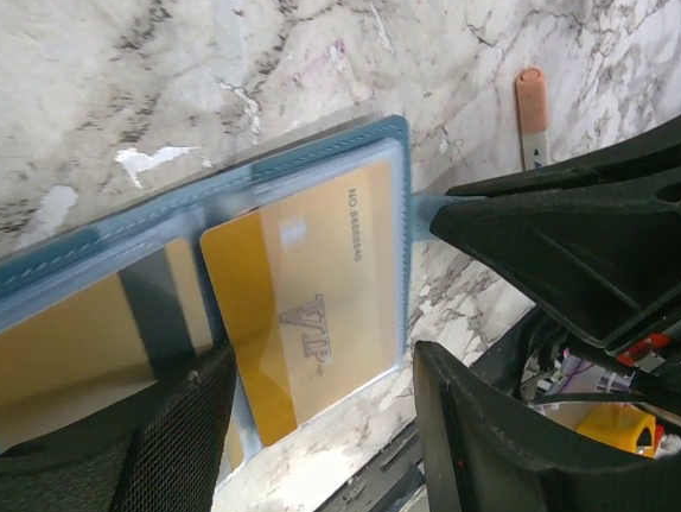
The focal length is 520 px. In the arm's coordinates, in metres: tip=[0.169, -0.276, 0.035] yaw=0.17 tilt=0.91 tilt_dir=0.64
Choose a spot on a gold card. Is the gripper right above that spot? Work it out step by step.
Gold card: at (300, 258)
Where the gripper would land: (284, 330)
Offset right in the image ≈ 0.007 m
Offset up in the image ≈ 0.022 m
Image right, in the arm's axes = (cos(yaw), sin(yaw)) = (cos(0.17), sin(0.17)) = (0.986, 0.169)
Image up, in the arm's axes = (-sin(yaw), cos(yaw)) = (-0.169, 0.986)
Move = offset right × image right + offset up × image up = 0.007 × (0.986, 0.169) + 0.022 × (-0.169, 0.986) = (0.003, 0.023) m
Goal = tip + move = (0.169, -0.276) + (0.003, 0.023) = (0.172, -0.253) m
Distance to move = √(0.003² + 0.023²) = 0.023 m
Lined up (within 0.02 m)? 0.023 ≥ 0.02, so no
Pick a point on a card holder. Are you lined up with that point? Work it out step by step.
Card holder: at (10, 352)
Where the gripper would land: (284, 330)
Offset right in the image ≈ -0.069 m
Offset up in the image ≈ 0.028 m (measured in the arm's xy plane; from this camera angle, the point appears below the landing spot)
Image right, in the arm's axes = (cos(yaw), sin(yaw)) = (cos(0.17), sin(0.17)) = (0.986, 0.169)
Image up, in the arm's axes = (-sin(yaw), cos(yaw)) = (-0.169, 0.986)
Move = offset right × image right + offset up × image up = -0.069 × (0.986, 0.169) + 0.028 × (-0.169, 0.986) = (-0.073, 0.016) m
Goal = tip + move = (0.169, -0.276) + (-0.073, 0.016) = (0.096, -0.260) m
Distance to move = √((-0.073)² + 0.016²) = 0.075 m
Lined up (within 0.02 m)? 0.075 ≥ 0.02, so no
